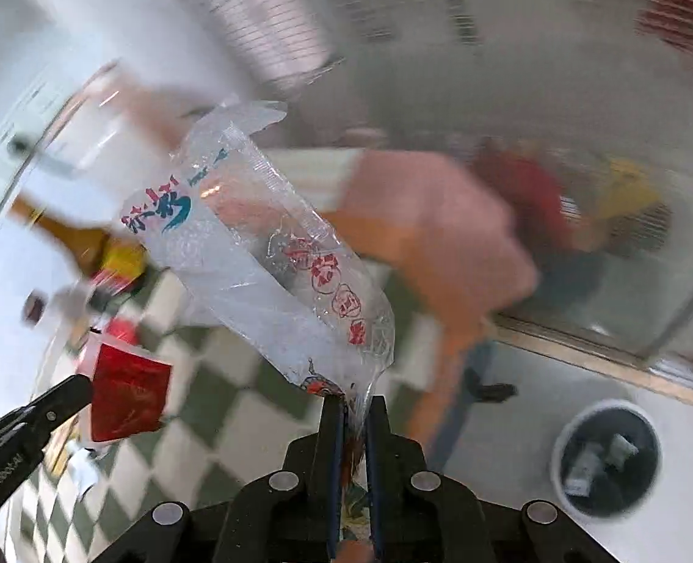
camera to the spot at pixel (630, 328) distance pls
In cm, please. ~67.3 centimeters
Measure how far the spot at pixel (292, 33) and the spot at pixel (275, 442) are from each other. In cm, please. ~47.3 centimeters
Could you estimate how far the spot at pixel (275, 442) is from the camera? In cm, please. ~27.7 centimeters
